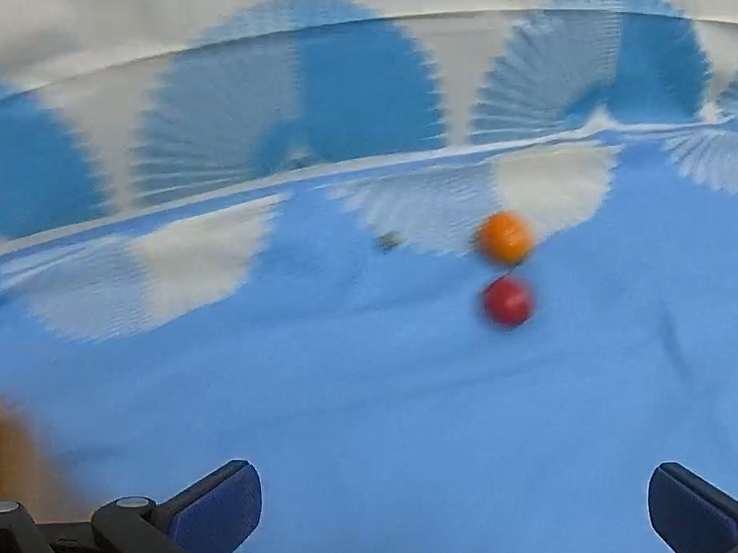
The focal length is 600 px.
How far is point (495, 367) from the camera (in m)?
0.379
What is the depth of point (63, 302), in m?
0.403
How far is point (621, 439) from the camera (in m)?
0.346
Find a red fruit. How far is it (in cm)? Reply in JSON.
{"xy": [507, 302], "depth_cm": 39.4}
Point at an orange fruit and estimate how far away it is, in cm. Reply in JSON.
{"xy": [506, 236], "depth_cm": 42.5}
